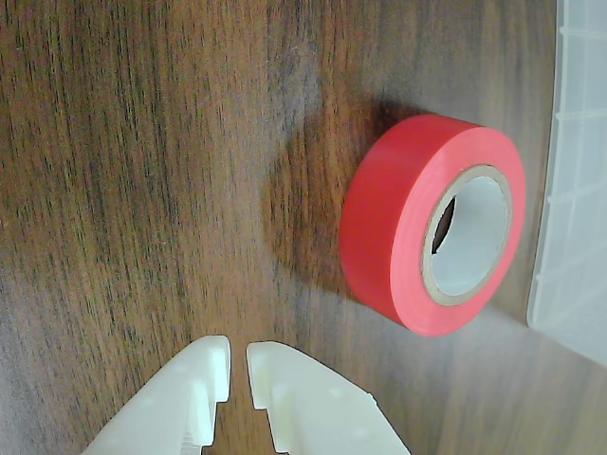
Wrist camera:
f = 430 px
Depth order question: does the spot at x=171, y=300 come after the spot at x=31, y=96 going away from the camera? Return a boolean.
true
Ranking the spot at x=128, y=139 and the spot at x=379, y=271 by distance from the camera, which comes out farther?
Probably the spot at x=379, y=271.
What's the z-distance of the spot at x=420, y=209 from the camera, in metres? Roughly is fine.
0.12 m from the camera.
